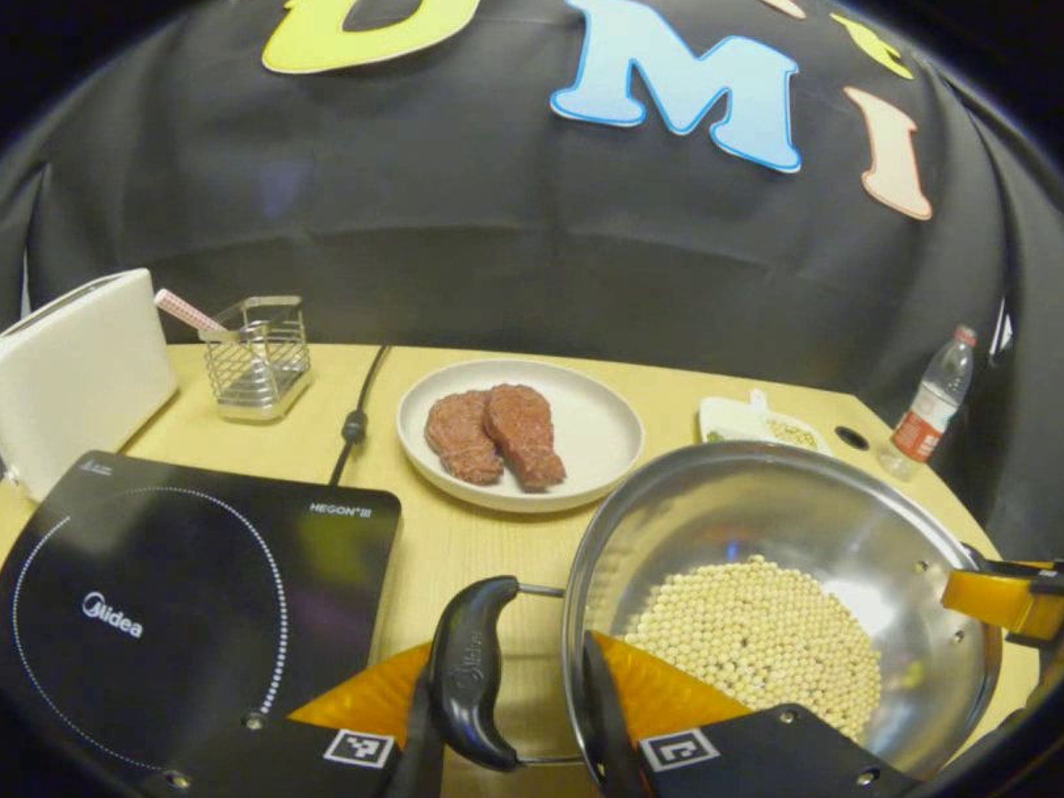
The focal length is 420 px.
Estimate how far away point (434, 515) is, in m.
0.29
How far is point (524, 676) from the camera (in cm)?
19.1
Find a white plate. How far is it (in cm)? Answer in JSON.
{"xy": [596, 421], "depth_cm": 40.3}
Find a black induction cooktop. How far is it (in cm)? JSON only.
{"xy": [240, 566], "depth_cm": 16.4}
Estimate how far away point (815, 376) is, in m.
0.60
